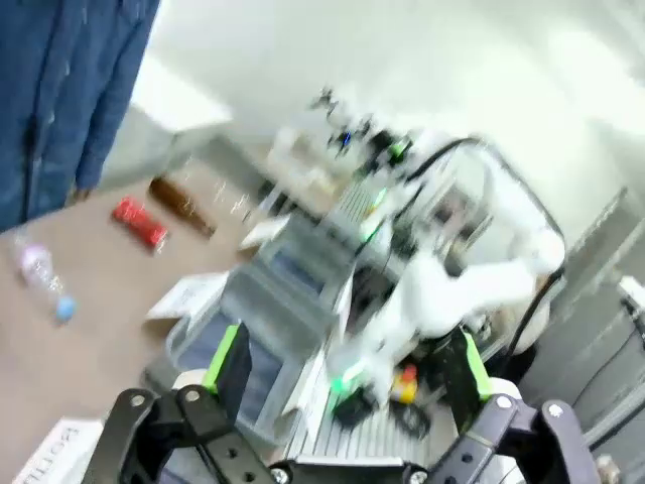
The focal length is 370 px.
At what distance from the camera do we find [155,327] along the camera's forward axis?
69.5cm

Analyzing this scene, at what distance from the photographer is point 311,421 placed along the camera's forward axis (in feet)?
2.48

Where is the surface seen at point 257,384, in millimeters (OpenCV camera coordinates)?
(-121, 287, 739)

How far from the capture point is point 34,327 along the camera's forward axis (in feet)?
1.59

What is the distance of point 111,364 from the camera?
54.8 centimetres

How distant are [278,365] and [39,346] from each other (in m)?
0.53

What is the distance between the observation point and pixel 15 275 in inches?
20.84

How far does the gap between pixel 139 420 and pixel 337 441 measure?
31.50 inches

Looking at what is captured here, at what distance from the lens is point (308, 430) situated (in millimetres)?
737

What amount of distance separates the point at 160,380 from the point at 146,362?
0.195ft

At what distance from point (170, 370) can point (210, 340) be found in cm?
17.6

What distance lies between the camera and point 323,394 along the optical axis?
837mm

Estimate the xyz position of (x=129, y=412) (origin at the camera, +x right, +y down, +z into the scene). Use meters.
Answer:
(-0.049, 0.043, 0.081)

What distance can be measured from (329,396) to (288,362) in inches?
5.16

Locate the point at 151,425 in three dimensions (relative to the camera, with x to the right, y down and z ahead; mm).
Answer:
(-43, 46, 83)

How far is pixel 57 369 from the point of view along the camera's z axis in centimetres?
45.7

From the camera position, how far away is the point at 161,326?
70.9 centimetres
